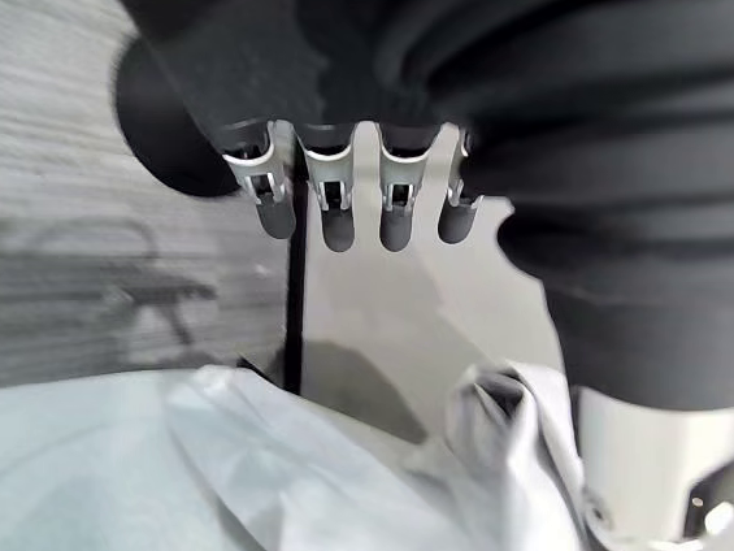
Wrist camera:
* **front-most of the point at (100, 267), the point at (638, 404):** the point at (638, 404)
* **front-most of the point at (27, 94), the point at (172, 178):** the point at (27, 94)
* **front-most of the point at (348, 371), the point at (565, 345):** the point at (565, 345)
* **the point at (7, 347) depth (from camera):** 51.7 centimeters
* **est. distance the point at (638, 404) to the point at (7, 347):** 68.7 centimeters
